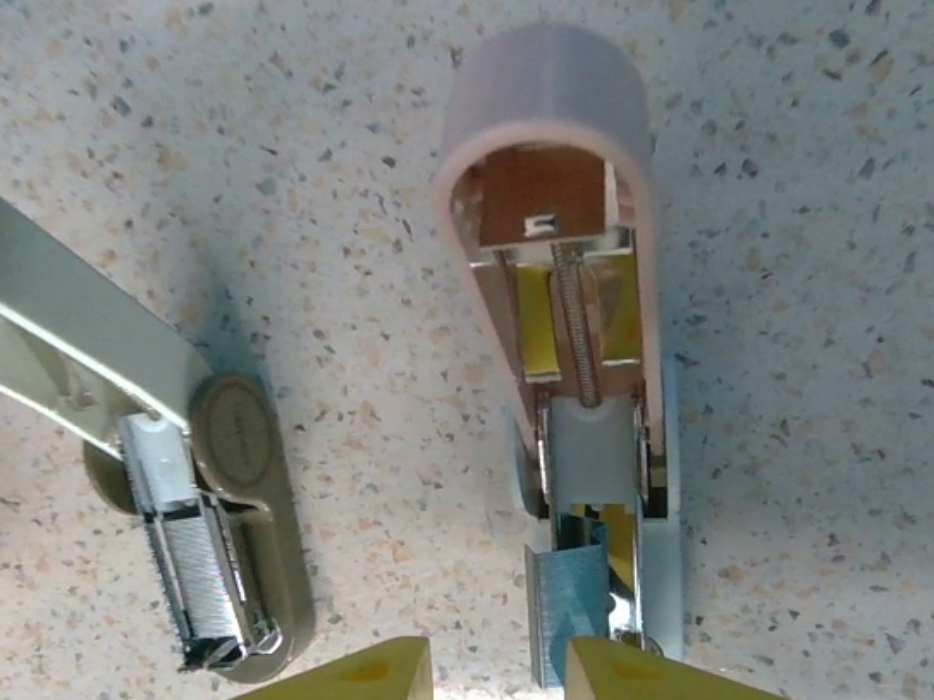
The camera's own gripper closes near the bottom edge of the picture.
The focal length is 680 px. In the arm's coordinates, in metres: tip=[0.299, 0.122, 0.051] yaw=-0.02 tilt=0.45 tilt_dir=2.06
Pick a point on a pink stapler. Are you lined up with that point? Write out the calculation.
Pink stapler: at (547, 95)
Spot straight below the gripper: (527, 612)
Error right in the image ≈ 0.012 m
Error up in the image ≈ 0.064 m
Image right, in the arm's axes = (cos(yaw), sin(yaw)) = (cos(-0.02), sin(-0.02)) = (1.000, -0.020)
Image up, in the arm's axes = (-sin(yaw), cos(yaw)) = (0.020, 1.000)
Move = error right * image right + error up * image up = 0.012 * (1.000, -0.020) + 0.064 * (0.020, 1.000) = (0.013, 0.064) m
New position = tip + move = (0.299, 0.122) + (0.013, 0.064) = (0.312, 0.186) m
Distance to move = sqrt(0.013^2 + 0.064^2) = 0.065 m
Lined up (within 0.02 m)? 0.065 >= 0.02, so no
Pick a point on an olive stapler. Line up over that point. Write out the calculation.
Olive stapler: at (238, 441)
Spot straight below the gripper: (527, 612)
Error right in the image ≈ -0.058 m
Error up in the image ≈ 0.028 m
Image right, in the arm's axes = (cos(yaw), sin(yaw)) = (cos(-0.02), sin(-0.02)) = (1.000, -0.020)
Image up, in the arm's axes = (-sin(yaw), cos(yaw)) = (0.020, 1.000)
Move = error right * image right + error up * image up = -0.058 * (1.000, -0.020) + 0.028 * (0.020, 1.000) = (-0.057, 0.029) m
New position = tip + move = (0.299, 0.122) + (-0.057, 0.029) = (0.242, 0.151) m
Distance to move = sqrt((-0.057)^2 + 0.029^2) = 0.064 m
Lined up to begin with (within 0.02 m)? 0.064 >= 0.02, so no
